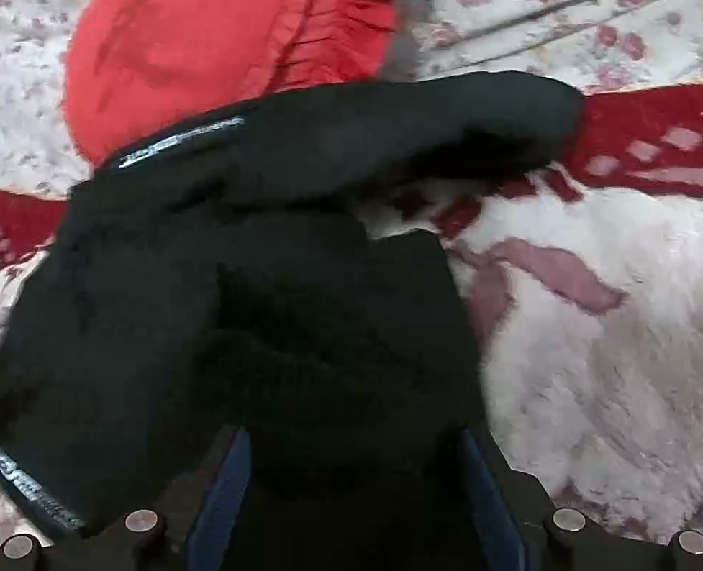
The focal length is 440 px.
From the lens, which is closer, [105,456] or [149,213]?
[105,456]

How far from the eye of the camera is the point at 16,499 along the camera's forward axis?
0.590ft

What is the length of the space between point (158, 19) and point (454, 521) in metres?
0.42

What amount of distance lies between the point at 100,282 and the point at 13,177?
55.1 centimetres

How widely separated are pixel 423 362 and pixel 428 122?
0.396 ft

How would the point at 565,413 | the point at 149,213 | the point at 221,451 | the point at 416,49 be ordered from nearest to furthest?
the point at 221,451 < the point at 565,413 < the point at 149,213 < the point at 416,49

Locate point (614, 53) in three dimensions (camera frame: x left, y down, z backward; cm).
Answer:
(-22.8, -20.9, -30.1)

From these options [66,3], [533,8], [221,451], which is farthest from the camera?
[66,3]

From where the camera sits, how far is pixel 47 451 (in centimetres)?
18.4

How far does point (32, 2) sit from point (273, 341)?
2.563 ft

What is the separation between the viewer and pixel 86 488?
163mm

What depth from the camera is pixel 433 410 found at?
0.13 m

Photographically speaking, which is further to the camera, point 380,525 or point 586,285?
point 586,285

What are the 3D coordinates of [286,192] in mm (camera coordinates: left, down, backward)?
(31, -46, -212)

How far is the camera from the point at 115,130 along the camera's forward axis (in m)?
0.37

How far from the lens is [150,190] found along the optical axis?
289 mm

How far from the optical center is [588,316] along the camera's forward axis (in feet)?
0.50

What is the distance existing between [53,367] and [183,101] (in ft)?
0.78

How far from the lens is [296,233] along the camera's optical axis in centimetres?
19.9

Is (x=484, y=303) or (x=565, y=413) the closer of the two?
(x=565, y=413)

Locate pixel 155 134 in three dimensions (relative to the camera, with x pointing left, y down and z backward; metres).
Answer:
(0.168, -0.133, -0.344)

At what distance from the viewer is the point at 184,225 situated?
0.821 ft

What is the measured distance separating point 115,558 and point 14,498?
212 mm
